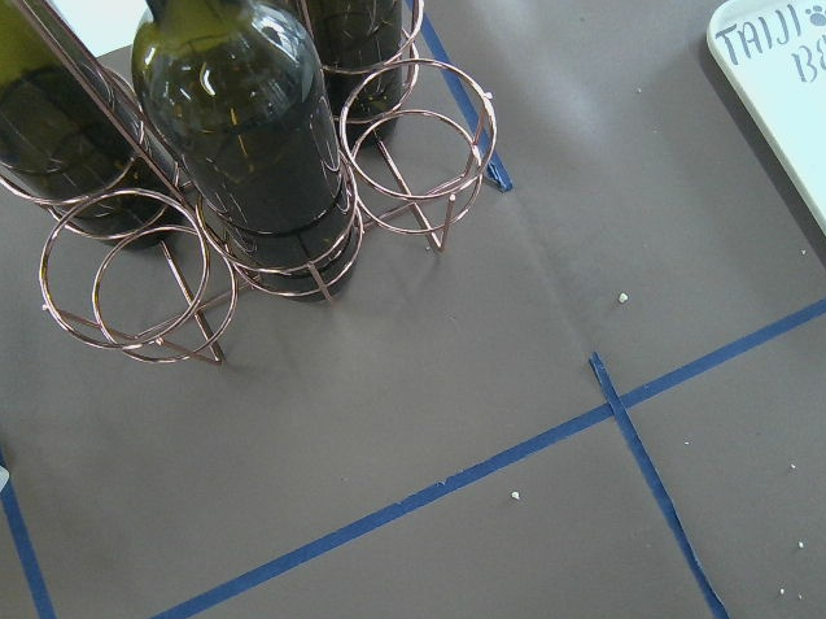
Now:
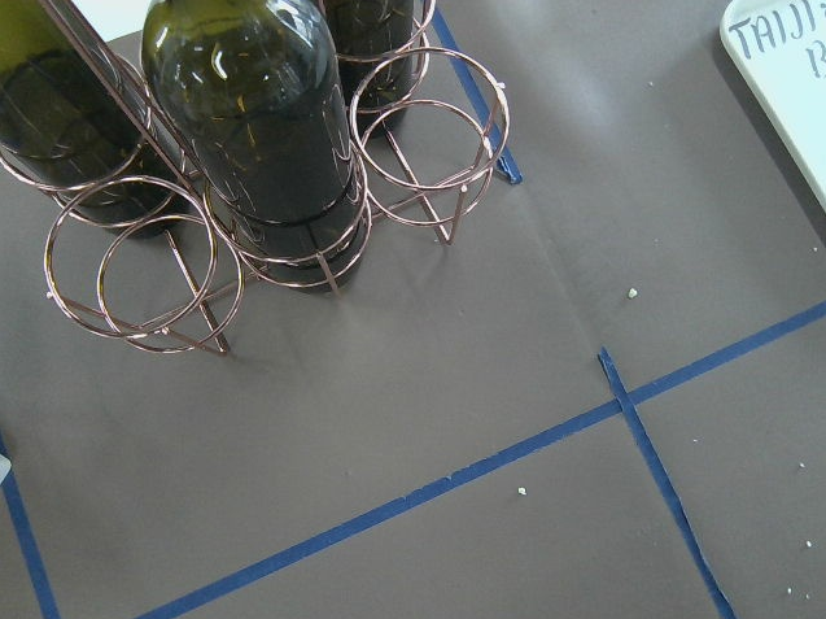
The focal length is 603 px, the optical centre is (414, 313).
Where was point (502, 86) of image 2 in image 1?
[489, 96]
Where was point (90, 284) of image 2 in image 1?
[85, 296]
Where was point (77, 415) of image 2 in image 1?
[74, 425]
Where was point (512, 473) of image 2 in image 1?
[506, 477]
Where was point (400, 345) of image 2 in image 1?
[393, 352]
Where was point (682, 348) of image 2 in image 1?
[673, 351]
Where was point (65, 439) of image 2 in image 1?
[62, 449]
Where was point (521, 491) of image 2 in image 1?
[515, 495]
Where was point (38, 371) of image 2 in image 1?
[35, 382]
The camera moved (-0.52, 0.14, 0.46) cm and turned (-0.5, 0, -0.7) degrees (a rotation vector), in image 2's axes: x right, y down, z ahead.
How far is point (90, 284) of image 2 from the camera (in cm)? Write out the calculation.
Match in image 1: (85, 296)
Lens distortion: small
Corrected for the turn = (85, 296) rotated by (0.5, 0, 0.7) degrees = (85, 287)
Parallax in x = 85 − 90 = -5 px, too small to triangulate
Estimated depth ≈ 42.1 cm
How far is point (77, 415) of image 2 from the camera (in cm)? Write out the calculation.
Match in image 1: (74, 425)
Lens distortion: small
Corrected for the turn = (74, 425) rotated by (0.5, 0, 0.7) degrees = (73, 415)
Parallax in x = 73 − 77 = -4 px, too small to triangulate
Estimated depth ≈ 40.4 cm
